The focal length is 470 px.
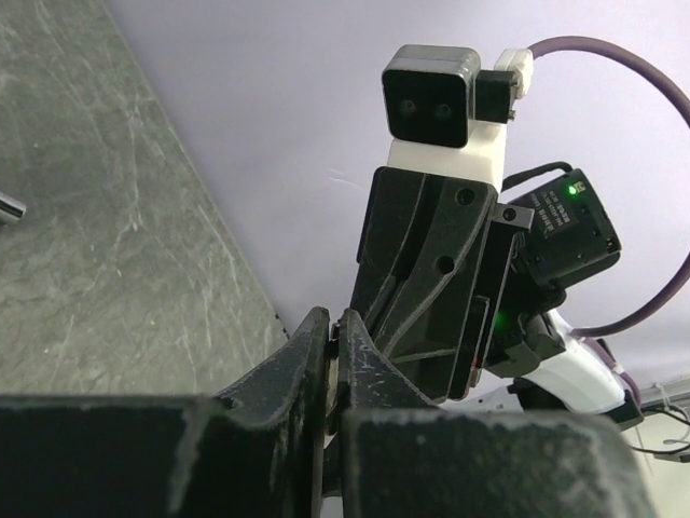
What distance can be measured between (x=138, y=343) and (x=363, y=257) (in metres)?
0.396

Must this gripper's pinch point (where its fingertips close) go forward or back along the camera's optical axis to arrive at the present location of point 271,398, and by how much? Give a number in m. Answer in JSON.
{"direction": "back", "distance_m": 0.070}

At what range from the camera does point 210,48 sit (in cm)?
74.0

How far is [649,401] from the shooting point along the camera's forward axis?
0.765 metres

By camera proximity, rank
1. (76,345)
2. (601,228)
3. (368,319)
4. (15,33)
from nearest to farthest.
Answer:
1. (368,319)
2. (601,228)
3. (76,345)
4. (15,33)

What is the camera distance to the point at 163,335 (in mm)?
550

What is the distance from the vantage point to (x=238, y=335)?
68.9cm

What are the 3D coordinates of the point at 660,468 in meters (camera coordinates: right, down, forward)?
(0.736, 0.490, 1.054)

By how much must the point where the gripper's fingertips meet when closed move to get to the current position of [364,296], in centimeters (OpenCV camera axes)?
(1.1, -0.3, 4.4)

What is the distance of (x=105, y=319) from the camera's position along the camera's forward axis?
1.583 ft

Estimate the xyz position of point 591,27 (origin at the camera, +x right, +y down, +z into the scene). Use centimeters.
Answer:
(34.3, -32.1, 63.5)

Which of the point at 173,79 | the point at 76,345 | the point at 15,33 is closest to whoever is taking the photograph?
the point at 76,345

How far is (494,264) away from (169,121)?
0.670 meters

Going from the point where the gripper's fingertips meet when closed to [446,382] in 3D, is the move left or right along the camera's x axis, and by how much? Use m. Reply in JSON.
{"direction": "right", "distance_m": 0.049}

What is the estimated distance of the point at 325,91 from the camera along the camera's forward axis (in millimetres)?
728

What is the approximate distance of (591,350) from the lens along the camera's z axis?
0.439 metres

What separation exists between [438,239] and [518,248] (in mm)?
97

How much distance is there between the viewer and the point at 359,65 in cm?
70.6

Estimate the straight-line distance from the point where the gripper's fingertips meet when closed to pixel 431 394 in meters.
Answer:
0.089

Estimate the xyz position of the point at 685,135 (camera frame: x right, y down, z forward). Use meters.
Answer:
(0.491, -0.178, 0.654)

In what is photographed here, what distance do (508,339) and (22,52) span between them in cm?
58.3

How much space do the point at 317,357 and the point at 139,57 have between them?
818 millimetres

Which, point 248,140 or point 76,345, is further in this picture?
point 248,140

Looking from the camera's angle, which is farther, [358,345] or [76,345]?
[76,345]

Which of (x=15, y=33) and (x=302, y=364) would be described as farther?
(x=15, y=33)

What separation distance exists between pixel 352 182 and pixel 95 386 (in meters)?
0.476

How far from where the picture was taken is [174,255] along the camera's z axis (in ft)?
2.045
